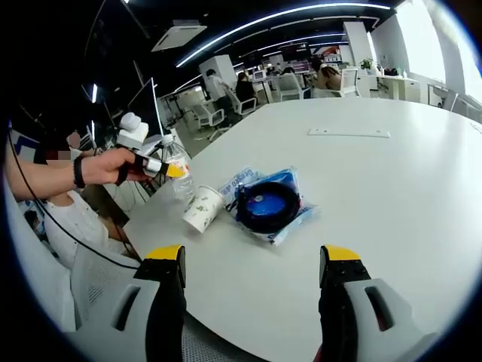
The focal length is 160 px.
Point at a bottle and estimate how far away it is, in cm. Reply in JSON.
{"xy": [175, 154], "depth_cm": 35.3}
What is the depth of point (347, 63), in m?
3.65
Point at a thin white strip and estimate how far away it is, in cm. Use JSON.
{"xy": [205, 47], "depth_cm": 364.9}
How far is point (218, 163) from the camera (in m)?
0.53
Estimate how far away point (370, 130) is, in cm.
39.5
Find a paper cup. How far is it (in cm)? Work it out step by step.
Location: (208, 201)
Opposite edges: (191, 199), (215, 216)
Apparent span = √((215 − 191)² + (216 − 199)²) = 29 px
Real span ≈ 5.7 cm
Depth = focal length × real span / apparent span = 160 × 5.7 / 29 = 31.4 cm
